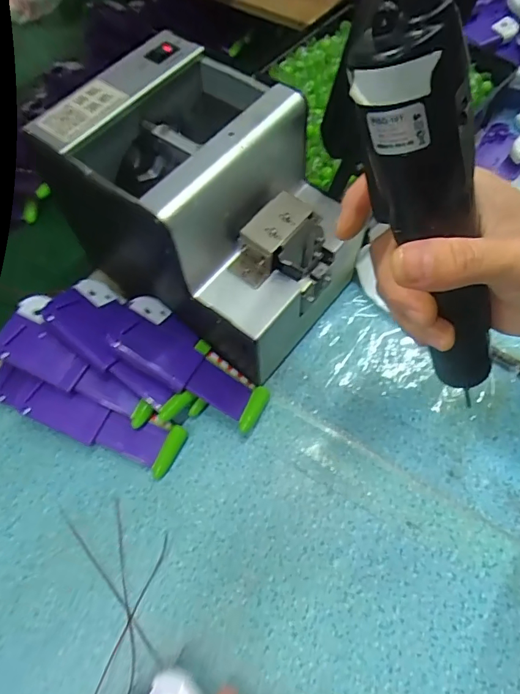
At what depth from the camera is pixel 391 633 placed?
0.276 metres

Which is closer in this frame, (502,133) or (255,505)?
(255,505)

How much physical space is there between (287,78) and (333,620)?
448mm

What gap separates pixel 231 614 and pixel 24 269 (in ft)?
1.172

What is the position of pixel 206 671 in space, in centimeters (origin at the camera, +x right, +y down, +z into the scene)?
(-3.1, 19.1, 27.0)

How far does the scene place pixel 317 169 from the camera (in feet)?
1.222

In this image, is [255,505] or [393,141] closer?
[393,141]

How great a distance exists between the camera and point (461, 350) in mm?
257

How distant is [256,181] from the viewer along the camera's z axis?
0.296 metres

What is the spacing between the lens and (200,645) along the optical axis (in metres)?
0.276

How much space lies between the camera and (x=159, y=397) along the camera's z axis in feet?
1.044

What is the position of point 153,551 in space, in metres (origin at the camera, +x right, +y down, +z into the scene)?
(-0.070, 0.134, 0.301)

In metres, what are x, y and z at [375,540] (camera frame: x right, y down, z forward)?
(0.076, 0.126, 0.300)

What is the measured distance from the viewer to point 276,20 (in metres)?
0.511

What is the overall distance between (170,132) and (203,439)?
0.206 m

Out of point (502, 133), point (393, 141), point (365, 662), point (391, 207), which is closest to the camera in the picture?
point (393, 141)

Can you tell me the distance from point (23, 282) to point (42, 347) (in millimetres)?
148

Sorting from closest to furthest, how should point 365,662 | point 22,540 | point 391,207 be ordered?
1. point 391,207
2. point 365,662
3. point 22,540

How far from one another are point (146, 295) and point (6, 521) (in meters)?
0.183

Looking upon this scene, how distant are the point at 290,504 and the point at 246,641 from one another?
0.275 feet

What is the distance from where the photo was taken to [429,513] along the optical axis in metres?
0.306

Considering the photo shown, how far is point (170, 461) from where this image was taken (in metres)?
0.324
